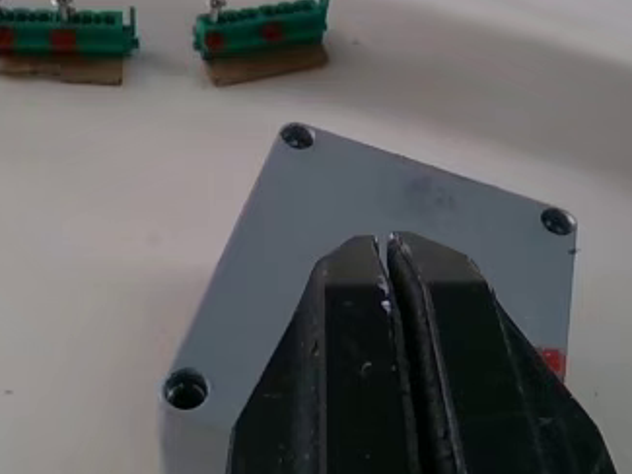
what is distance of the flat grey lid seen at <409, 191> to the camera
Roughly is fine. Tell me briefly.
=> It's 176 mm away.
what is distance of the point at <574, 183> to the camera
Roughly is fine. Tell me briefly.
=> It's 260 mm away.
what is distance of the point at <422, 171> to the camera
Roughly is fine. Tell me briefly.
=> It's 180 mm away.
